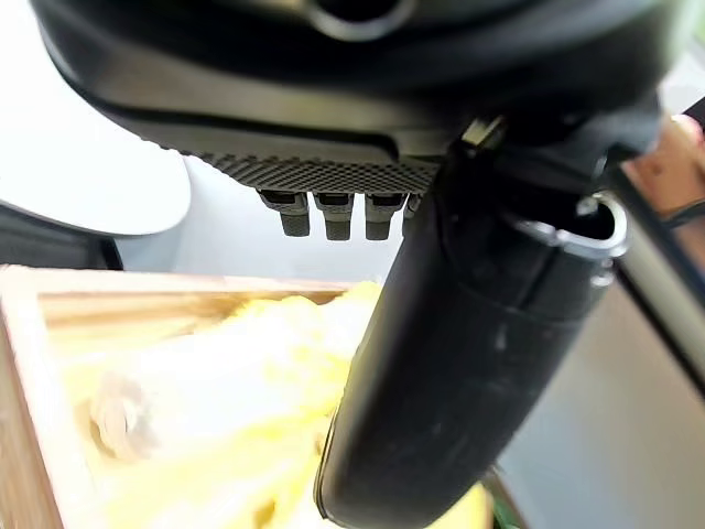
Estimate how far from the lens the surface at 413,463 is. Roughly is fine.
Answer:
3 inches
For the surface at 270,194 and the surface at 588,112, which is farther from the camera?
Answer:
the surface at 270,194
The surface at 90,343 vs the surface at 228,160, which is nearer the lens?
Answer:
the surface at 228,160
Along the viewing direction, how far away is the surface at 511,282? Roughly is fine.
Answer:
2 inches
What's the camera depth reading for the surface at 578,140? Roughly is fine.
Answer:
2 inches
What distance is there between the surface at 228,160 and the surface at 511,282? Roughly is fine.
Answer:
2 inches
